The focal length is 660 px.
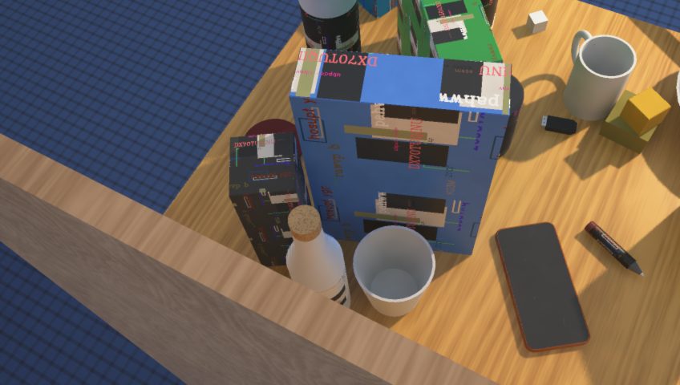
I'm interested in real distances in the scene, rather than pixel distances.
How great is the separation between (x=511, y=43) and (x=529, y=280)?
0.374m

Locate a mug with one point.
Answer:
[593,87]

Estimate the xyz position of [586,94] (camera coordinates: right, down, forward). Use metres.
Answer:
(0.323, -0.129, 0.862)

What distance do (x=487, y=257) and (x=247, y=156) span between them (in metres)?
0.334

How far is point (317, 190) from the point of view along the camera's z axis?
0.734 metres

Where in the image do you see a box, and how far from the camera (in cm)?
(267, 191), 66.4 cm

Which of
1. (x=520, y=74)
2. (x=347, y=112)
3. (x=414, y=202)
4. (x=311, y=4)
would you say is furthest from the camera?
(x=520, y=74)

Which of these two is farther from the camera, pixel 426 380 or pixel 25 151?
pixel 25 151

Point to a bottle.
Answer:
(316, 257)

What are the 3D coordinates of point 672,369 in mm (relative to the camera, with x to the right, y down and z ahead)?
(375, 200, 743)

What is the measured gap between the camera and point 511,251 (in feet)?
2.673

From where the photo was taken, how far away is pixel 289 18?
185.8cm

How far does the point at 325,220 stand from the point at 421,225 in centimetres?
11.7

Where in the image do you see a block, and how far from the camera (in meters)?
[645,111], 0.825 meters

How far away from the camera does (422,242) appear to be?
0.741m

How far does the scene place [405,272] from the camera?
2.678 ft

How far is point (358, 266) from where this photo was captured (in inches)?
29.34

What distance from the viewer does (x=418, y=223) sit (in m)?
0.767

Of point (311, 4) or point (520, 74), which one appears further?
point (520, 74)

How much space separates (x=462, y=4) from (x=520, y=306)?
360 mm

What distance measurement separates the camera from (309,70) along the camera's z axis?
0.593 m
